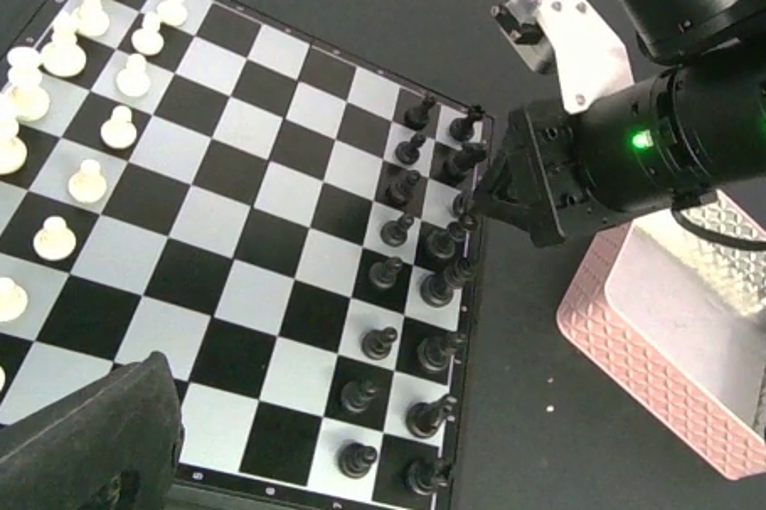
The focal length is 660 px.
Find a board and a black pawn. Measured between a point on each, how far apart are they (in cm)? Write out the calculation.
Board: at (228, 246), depth: about 33.1 cm
Black pawn: at (426, 418), depth: about 33.1 cm
Difference in the image plane: about 13.2 cm
Depth difference = 33.1 - 33.1 = 0.0 cm
Total distance = sqrt(difference in the image plane^2 + depth difference^2) = sqrt(13.2^2 + 0.0^2) = 13.2 cm
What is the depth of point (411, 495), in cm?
31.6
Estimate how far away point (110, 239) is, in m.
0.30
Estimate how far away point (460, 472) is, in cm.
34.4
